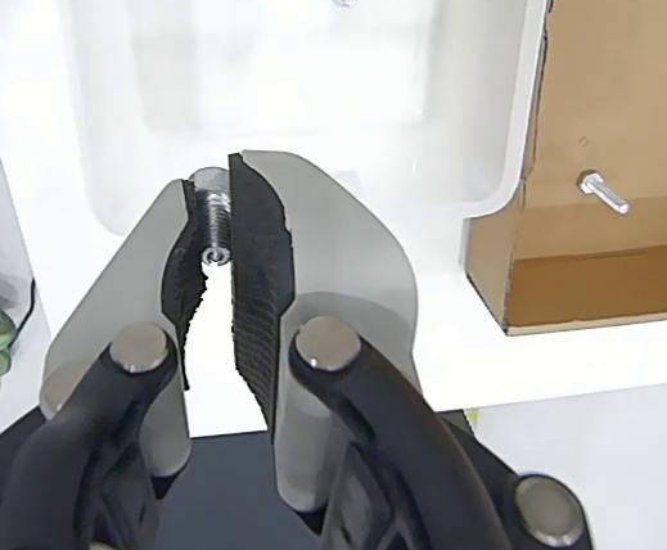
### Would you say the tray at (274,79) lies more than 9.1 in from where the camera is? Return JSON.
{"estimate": true}

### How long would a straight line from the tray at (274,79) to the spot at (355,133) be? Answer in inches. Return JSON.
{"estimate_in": 2.3}

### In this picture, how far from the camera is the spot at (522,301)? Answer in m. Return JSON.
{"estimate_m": 0.403}

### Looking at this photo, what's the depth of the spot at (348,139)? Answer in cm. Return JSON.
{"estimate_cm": 36.8}

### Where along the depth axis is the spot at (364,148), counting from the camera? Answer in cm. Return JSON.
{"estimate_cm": 37.4}

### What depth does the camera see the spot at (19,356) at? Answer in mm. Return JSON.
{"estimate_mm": 1271}

